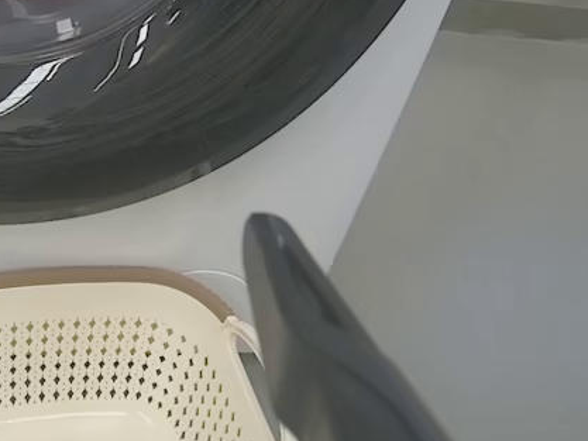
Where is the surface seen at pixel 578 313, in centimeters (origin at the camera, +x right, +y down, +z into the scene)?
(32.6, 10.8, 92.7)

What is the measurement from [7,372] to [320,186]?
0.302 meters

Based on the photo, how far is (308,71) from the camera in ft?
1.368

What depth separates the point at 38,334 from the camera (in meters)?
0.549

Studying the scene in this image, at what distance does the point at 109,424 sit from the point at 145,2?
1.214 ft

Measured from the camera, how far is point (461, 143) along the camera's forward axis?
1.172 meters

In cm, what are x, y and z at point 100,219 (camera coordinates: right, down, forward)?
(-14.8, 0.0, 52.5)

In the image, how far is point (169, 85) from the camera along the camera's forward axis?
0.410 meters

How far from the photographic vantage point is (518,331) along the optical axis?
86.9 centimetres

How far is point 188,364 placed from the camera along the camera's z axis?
1.790 ft

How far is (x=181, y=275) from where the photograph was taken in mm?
550

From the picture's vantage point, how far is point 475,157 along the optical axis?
1.154 metres

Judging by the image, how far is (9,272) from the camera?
1.735ft

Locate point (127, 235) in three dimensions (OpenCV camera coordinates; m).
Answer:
(-0.131, 0.014, 0.545)
